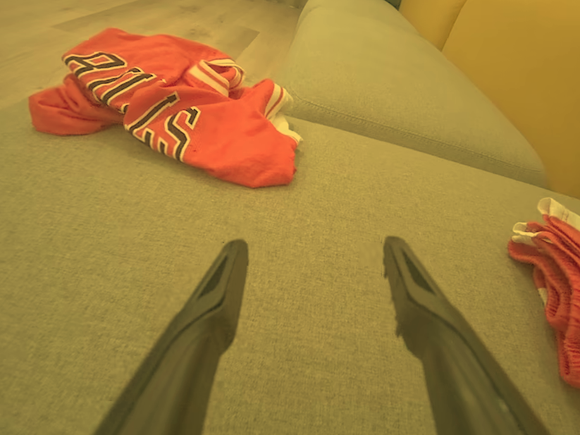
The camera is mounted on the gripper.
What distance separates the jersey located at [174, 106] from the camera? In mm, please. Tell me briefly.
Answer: 292 mm from the camera.
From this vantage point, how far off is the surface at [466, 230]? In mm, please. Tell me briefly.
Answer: Close to 292 mm.
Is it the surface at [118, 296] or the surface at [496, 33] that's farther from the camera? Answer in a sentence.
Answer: I'd go with the surface at [496, 33].
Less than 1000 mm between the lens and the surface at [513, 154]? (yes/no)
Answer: Yes
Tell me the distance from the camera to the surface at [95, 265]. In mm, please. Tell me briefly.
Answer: Estimated at 198 mm.
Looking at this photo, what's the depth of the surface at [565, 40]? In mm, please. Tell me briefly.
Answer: Around 726 mm.
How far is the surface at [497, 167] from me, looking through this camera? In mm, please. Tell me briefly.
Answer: About 605 mm.
